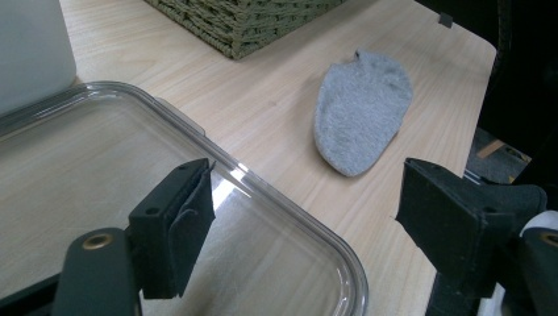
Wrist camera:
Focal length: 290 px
Does point x=465, y=275 sit beyond the 2 inches mark from the camera? Format: JSON Answer: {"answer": true}
is point x=33, y=128 closer than 4 inches to the camera
Format: JSON Answer: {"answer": false}
Estimate the camera's range to point x=267, y=87. Answer in inches. Format: JSON Answer: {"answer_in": 9.0}
how far away is point x=405, y=204 from the camera in this shot
Answer in inches. Format: JSON Answer: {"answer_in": 3.8}
How far away does point x=482, y=263 sit from the point where this was shot? Answer in inches. Format: JSON Answer: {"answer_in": 2.7}
Can you see whether point x=49, y=80 or point x=363, y=54 is farther from the camera? Format: JSON Answer: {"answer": "point x=363, y=54"}
Judging from the image, how far is point x=482, y=263 from point x=363, y=54? Answer in inches. Format: JSON Answer: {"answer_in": 9.7}
